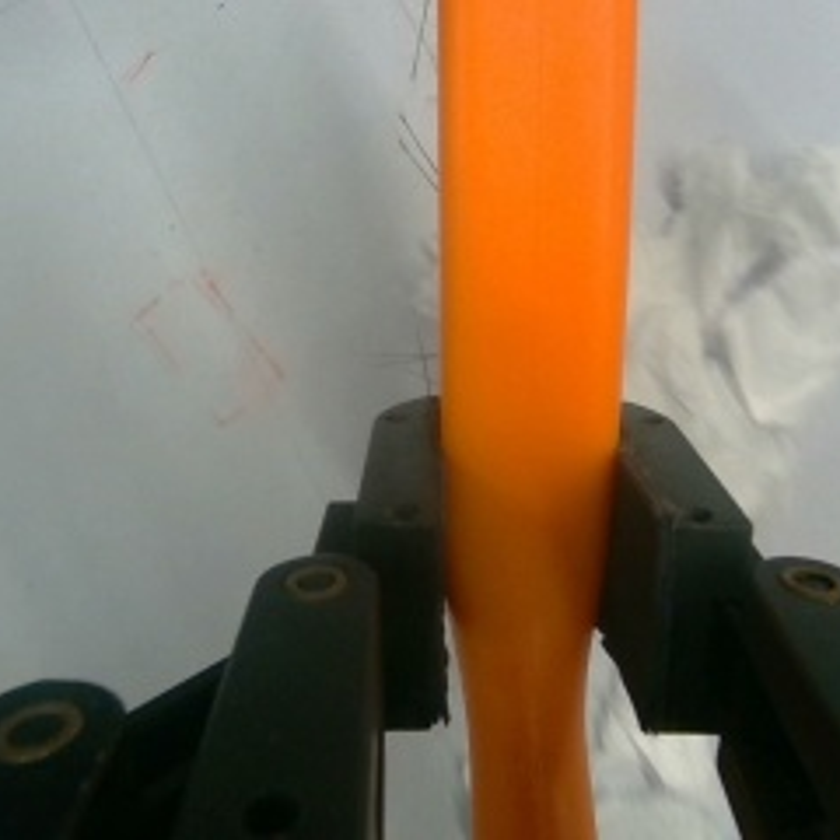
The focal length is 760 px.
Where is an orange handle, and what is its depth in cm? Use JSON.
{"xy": [537, 54], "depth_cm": 7.7}
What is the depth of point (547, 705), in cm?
9.4
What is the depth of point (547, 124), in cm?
7.9
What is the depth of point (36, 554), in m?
0.215
